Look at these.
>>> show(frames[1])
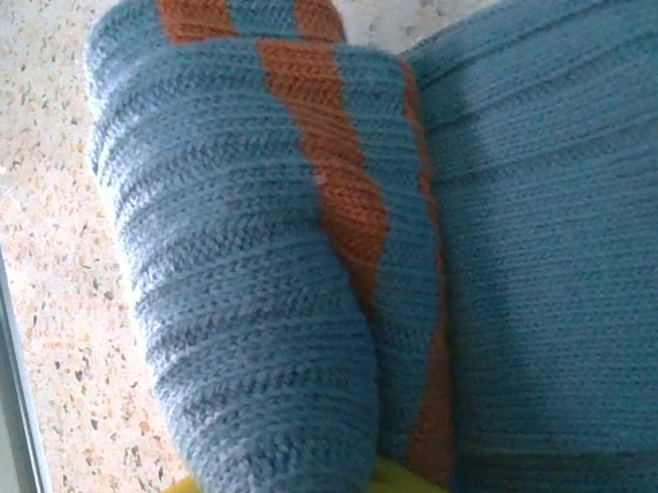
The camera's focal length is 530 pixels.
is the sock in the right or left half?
right

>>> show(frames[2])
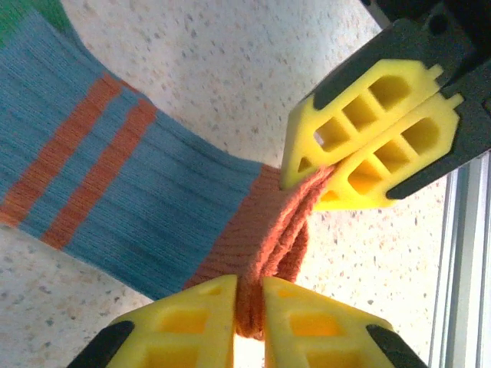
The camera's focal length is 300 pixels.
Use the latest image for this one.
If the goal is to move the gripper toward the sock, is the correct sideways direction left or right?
left

